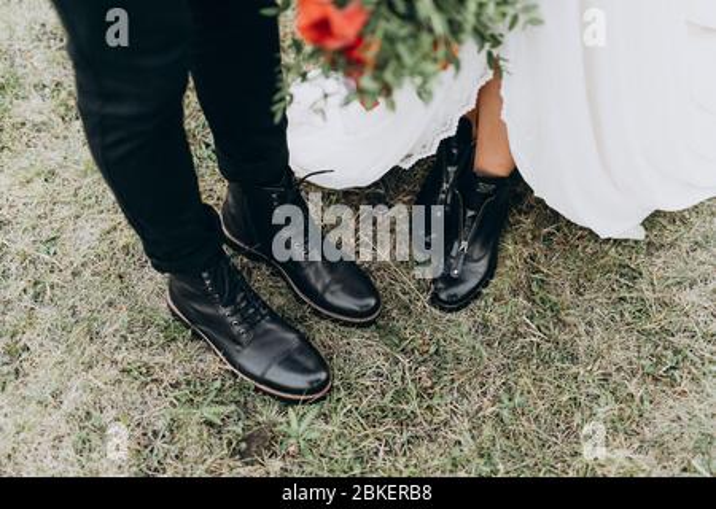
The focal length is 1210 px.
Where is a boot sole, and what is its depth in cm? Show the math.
Pixel: (242, 376)
Endpoints: (167, 306), (315, 401)
Apparent size = √((315 − 167)² + (401 − 306)²) = 176 px
Real size ≈ 25.7 cm
Distance from the camera = focal length × real size / apparent size = 1210 × 25.7 / 176 = 176.7 cm
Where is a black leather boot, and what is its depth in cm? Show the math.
Pixel: (249, 333)
Endpoints: (171, 275), (322, 396)
Apparent size = √((322 − 171)² + (396 − 275)²) = 193 px
Real size ≈ 28.3 cm
Distance from the camera = focal length × real size / apparent size = 1210 × 28.3 / 193 = 177.4 cm
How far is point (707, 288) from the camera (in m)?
1.896
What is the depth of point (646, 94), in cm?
173.8
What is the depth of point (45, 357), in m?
1.821
